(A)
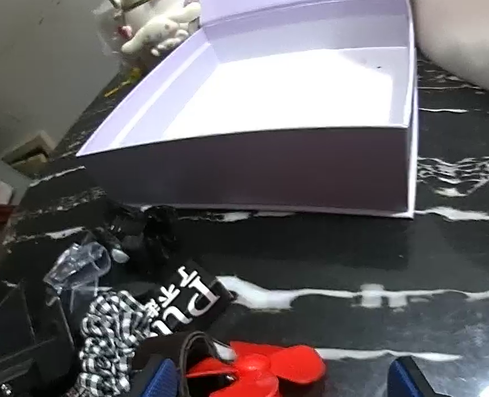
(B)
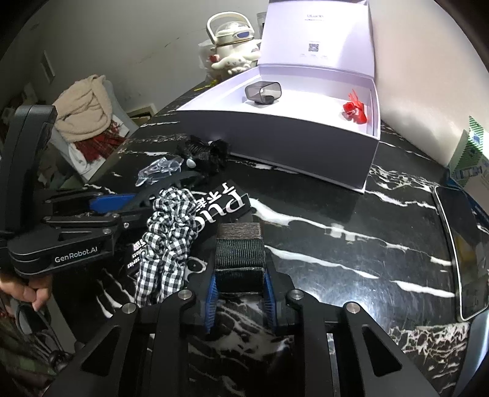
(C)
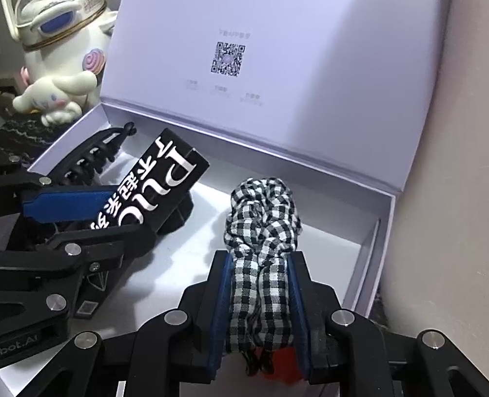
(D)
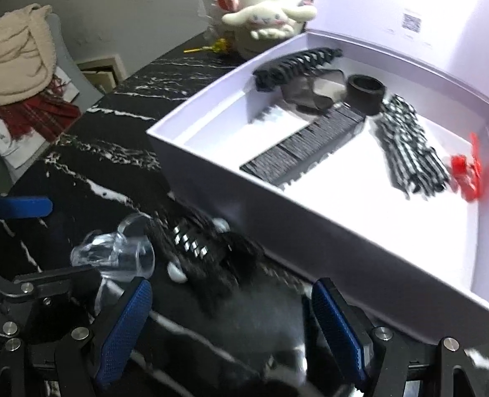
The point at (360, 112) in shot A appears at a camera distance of 24.4 cm.
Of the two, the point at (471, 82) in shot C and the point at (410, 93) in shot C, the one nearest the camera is the point at (471, 82) in shot C.
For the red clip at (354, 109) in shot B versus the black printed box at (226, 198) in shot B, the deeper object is the red clip.
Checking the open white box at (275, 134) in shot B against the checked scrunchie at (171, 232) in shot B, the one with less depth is the checked scrunchie.
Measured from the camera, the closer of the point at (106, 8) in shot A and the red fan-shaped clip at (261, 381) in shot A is the red fan-shaped clip at (261, 381) in shot A.
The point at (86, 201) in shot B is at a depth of 14.2 cm.
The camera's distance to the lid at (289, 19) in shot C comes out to 13.7 cm.
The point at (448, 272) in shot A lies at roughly 14.2 cm from the camera.
